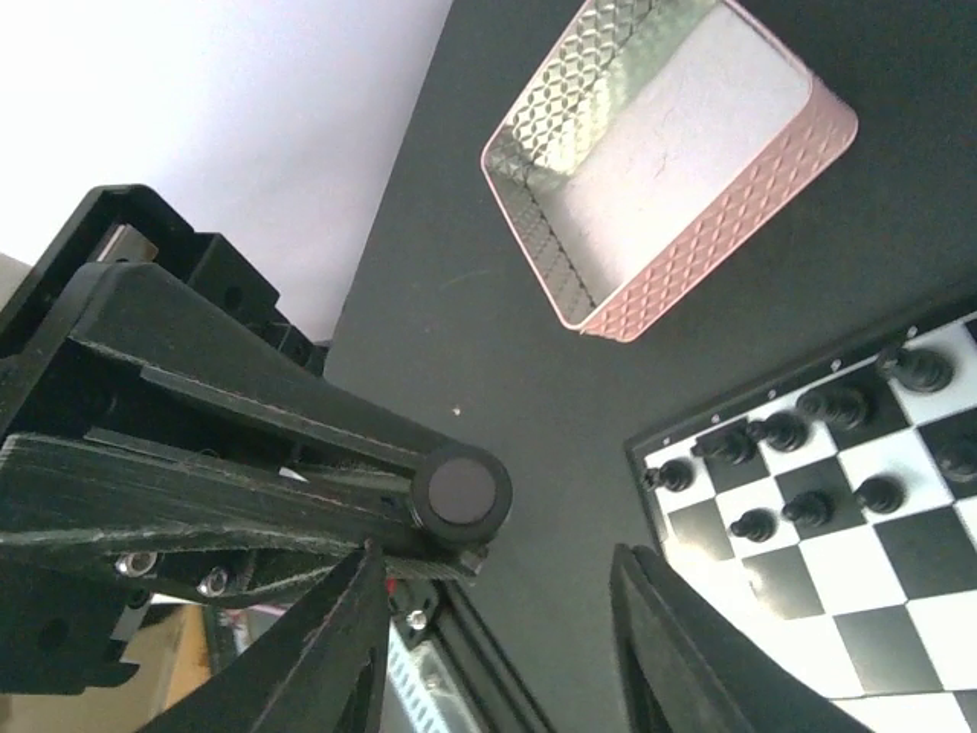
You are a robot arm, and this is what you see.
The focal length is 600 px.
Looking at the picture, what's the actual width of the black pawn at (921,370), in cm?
1.7 cm.
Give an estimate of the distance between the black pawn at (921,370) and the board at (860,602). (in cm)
10.0 cm.
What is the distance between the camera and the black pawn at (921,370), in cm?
23.4 cm.
